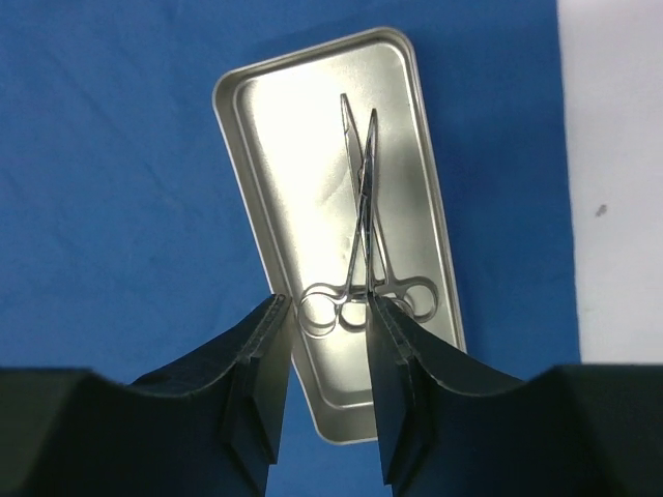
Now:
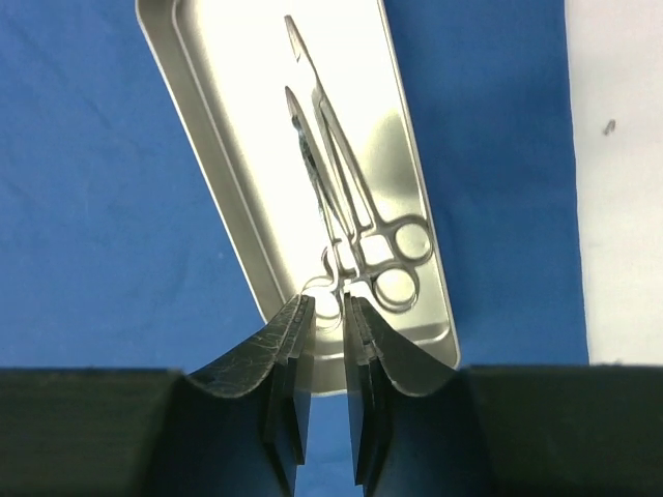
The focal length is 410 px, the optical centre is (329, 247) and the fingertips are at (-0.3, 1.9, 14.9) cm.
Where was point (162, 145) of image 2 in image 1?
[209, 206]
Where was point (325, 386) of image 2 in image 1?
[344, 436]
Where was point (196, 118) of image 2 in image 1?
[246, 186]
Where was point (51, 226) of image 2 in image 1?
[92, 274]
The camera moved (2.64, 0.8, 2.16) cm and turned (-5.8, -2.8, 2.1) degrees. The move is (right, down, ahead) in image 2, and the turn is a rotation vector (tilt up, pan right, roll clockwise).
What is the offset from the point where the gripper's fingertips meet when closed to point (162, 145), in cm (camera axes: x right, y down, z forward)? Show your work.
Match in image 1: (209, 206)
Lens distortion: small
Corrected for the turn = (209, 206) rotated by (5.8, 2.8, -2.1) degrees = (227, 168)
Disparity in x = 227 - 162 = 65 px
Pixels from centre = 227 - 329 = -102 px
Depth = (focal length · move right - pixels from centre · move ahead) / disparity = (410 · 2.64 - (-102) · 2.16) / 65 = (1082.4 - (-220.32)) / 65 = 1302.72 / 65 = 20.0 cm
Right of the camera = (x - centre x) · depth / focal length = (162 - 329) · 20.0 / 410 = -8.1 cm
Down from the camera = (y - centre y) · depth / focal length = (145 - 247) · 20.0 / 410 = -5.0 cm
Offset = (right, down, depth) - fingertips = (-8.1, -5.0, 20.0) - (-0.3, 1.9, 14.9) = (-7.8, -6.9, 5.1) cm
If I closed now, would that point be between the fingertips? no
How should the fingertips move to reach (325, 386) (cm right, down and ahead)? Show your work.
Match in image 1: (344, 436)
Lens distortion: small
Corrected for the turn = (344, 436) rotated by (5.8, 2.8, -2.1) degrees = (369, 387)
Disparity in x = 369 - 325 = 44 px
Pixels from centre = 369 - 329 = 40 px
Depth = (focal length · move right - pixels from centre · move ahead) / disparity = (410 · 2.64 - 40 · 2.16) / 44 = (1082.4 - 86.4) / 44 = 996 / 44 = 22.6 cm
Right of the camera = (x - centre x) · depth / focal length = (325 - 329) · 22.6 / 410 = -0.2 cm
Down from the camera = (y - centre y) · depth / focal length = (386 - 247) · 22.6 / 410 = 7.7 cm
Offset = (right, down, depth) - fingertips = (-0.2, 7.7, 22.6) - (-0.3, 1.9, 14.9) = (0.1, 5.8, 7.7) cm
If I closed now, would that point be between the fingertips? no
